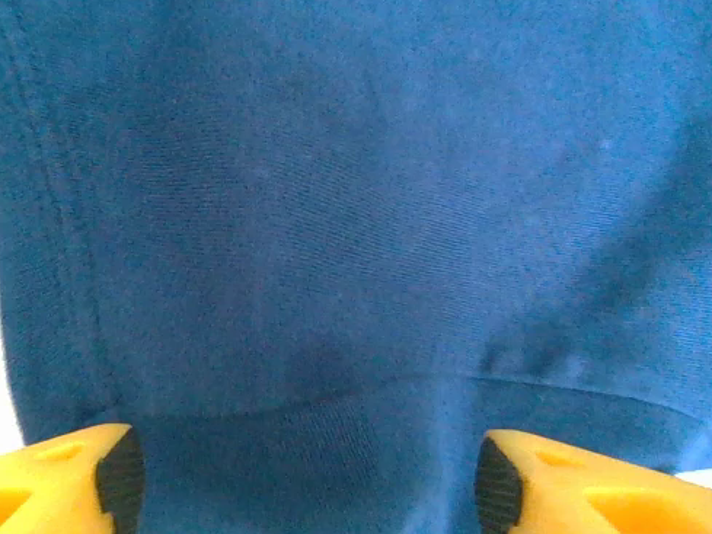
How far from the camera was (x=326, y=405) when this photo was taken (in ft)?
0.39

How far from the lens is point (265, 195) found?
109 millimetres

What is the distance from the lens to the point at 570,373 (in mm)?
131

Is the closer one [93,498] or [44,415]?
[93,498]

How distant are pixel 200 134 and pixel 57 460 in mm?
60

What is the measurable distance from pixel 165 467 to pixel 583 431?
3.55 inches

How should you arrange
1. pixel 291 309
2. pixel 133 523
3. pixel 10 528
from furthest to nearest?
pixel 291 309, pixel 133 523, pixel 10 528

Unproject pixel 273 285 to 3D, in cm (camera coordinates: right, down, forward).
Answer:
(-1.6, 0.4, 11.1)

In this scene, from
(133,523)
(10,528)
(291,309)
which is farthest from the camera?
(291,309)

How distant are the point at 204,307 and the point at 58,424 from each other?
1.39 inches

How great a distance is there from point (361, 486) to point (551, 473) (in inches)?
2.05

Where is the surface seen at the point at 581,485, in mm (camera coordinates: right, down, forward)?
(28, 27, 75)

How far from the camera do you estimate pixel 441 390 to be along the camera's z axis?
0.12 metres

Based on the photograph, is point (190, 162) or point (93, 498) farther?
point (190, 162)

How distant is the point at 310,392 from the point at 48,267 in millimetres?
56

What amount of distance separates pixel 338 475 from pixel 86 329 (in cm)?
5.8

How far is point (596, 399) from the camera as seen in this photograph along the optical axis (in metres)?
0.13

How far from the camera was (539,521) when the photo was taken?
0.247ft

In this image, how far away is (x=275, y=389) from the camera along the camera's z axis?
0.12 meters

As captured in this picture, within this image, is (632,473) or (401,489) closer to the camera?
(632,473)

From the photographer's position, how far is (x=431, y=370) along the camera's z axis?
12.3 centimetres

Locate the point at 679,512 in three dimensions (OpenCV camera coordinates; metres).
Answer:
(0.038, 0.029, 0.072)

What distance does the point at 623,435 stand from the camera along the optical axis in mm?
134
